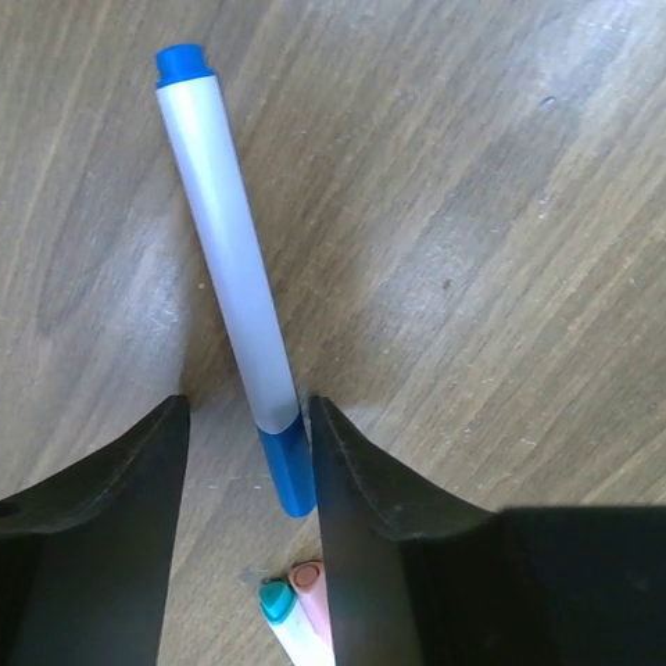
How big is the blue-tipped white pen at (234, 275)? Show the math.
Physical size: about 12.1 cm
Edge pixels: (177, 46), (295, 516)
Size in pixels = sqrt((295 - 177)^2 + (516 - 46)^2) = 485 px
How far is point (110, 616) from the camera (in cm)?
7.5
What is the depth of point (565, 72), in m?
0.12
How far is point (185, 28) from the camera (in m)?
0.12
